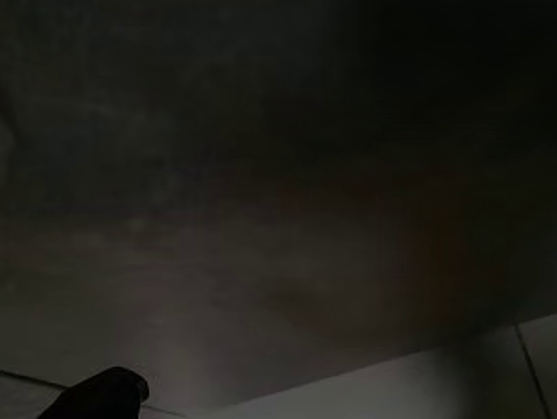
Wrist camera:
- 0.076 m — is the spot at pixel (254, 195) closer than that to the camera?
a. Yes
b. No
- b. No
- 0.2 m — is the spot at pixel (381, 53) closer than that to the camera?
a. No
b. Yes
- b. Yes
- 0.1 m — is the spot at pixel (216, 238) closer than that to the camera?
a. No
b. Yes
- a. No
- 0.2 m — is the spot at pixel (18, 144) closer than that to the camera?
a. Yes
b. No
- a. Yes
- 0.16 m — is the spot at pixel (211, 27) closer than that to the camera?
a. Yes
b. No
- a. Yes
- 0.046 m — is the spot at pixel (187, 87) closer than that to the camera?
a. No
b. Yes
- a. No
